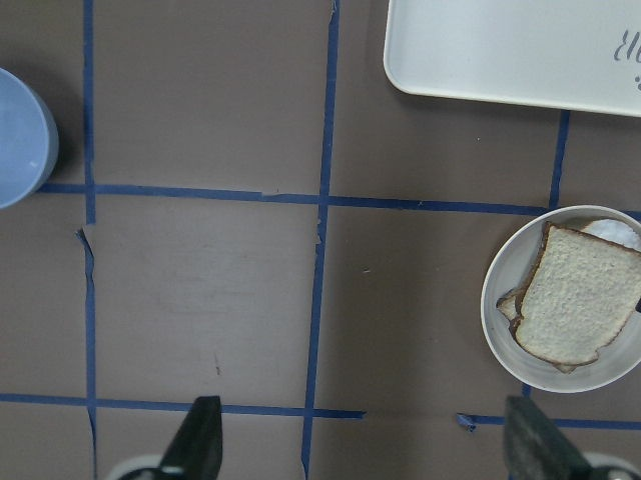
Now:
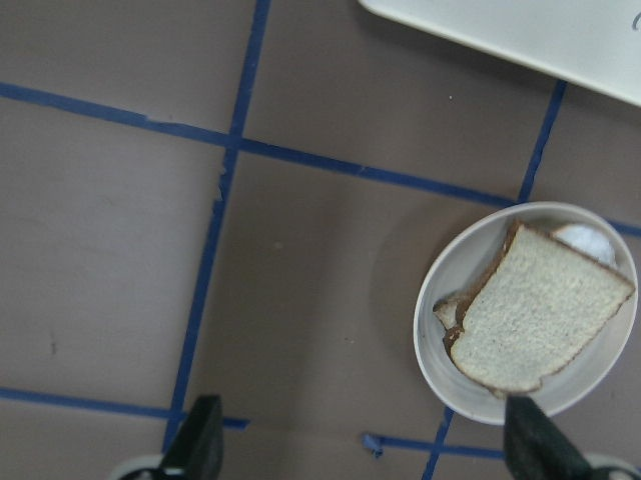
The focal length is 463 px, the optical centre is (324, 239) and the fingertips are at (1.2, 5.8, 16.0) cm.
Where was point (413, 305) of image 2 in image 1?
[479, 304]
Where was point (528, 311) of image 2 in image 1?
[573, 295]
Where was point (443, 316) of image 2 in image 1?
[505, 310]
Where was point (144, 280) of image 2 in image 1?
[275, 310]
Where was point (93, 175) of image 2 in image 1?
[231, 239]
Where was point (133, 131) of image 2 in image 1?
[254, 204]
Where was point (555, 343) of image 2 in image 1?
[602, 319]
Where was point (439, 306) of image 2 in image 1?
[500, 302]
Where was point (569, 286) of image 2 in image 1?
[602, 270]
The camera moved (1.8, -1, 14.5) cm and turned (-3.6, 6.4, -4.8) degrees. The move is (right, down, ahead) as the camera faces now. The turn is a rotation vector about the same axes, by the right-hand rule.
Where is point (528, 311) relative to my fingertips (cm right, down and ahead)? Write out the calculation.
Same point in image 1: (573, 295)
Lens distortion: small
Without the rotation = (573, 295) rotated by (3.6, -6.4, 4.8) degrees = (505, 281)
Disparity in y = 281 − 311 = -30 px
Pixels from centre = 281 − 239 = 42 px
Depth = (focal length × move down − pixels from centre × move ahead) ÷ disparity = (463 × (-1) − 42 × 14.5) ÷ (-30) = (-463 − 609) ÷ (-30) = -1072 ÷ (-30) = 35.7 cm
Right of the camera = (x − centre x) × depth ÷ focal length = (528 − 324) × 35.7 ÷ 463 = 15.7 cm
Down from the camera = (y − centre y) × depth ÷ focal length = (311 − 239) × 35.7 ÷ 463 = 5.6 cm
Offset = (right, down, depth) − fingertips = (15.7, 5.6, 35.7) − (1.2, 5.8, 16.0) = (14.5, -0.2, 19.7) cm
Between the fingers? no
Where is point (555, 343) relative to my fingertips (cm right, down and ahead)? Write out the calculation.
Same point in image 1: (602, 319)
Lens distortion: small
Without the rotation = (602, 319) rotated by (3.6, -6.4, 4.8) degrees = (528, 305)
Disparity in y = 305 − 343 = -38 px
Pixels from centre = 305 − 239 = 66 px
Depth = (focal length × move down − pixels from centre × move ahead) ÷ disparity = (463 × (-1) − 66 × 14.5) ÷ (-38) = (-463 − 957) ÷ (-38) = -1420 ÷ (-38) = 37.4 cm
Right of the camera = (x − centre x) × depth ÷ focal length = (555 − 324) × 37.4 ÷ 463 = 18.7 cm
Down from the camera = (y − centre y) × depth ÷ focal length = (343 − 239) × 37.4 ÷ 463 = 8.4 cm
Offset = (right, down, depth) − fingertips = (18.7, 8.4, 37.4) − (1.2, 5.8, 16.0) = (17.5, 2.6, 21.4) cm
Between the fingers? no
